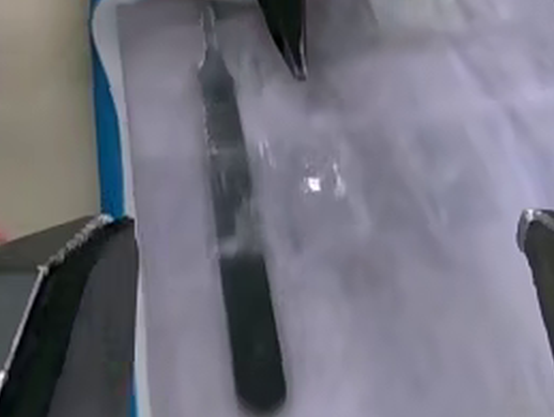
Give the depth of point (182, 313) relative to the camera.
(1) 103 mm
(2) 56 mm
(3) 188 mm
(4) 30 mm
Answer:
3
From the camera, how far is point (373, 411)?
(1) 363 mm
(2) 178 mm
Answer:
2
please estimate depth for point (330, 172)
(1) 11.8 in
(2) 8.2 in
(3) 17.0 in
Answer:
2
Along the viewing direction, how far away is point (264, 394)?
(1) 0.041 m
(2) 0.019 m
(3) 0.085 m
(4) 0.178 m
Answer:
4
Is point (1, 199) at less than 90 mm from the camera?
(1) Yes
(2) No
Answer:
2
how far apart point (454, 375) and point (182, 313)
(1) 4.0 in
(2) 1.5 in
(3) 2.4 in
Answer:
3
